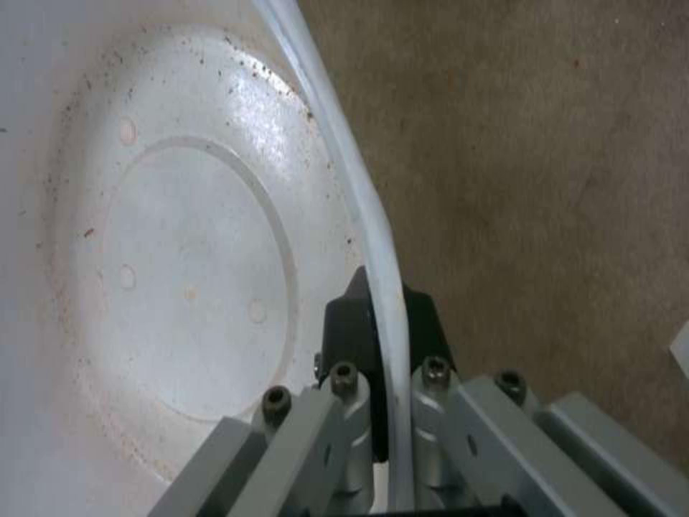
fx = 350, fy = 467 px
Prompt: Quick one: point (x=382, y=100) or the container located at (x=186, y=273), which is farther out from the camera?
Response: Point (x=382, y=100) is more distant.

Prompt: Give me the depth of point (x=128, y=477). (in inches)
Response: That's 7.9 in.

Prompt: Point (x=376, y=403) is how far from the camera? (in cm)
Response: It's about 9.8 cm away.

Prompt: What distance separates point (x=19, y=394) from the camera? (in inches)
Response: Somewhere near 7.4 in.

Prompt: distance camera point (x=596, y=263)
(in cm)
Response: Approximately 61.2 cm.

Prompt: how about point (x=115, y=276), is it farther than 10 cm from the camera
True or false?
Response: true

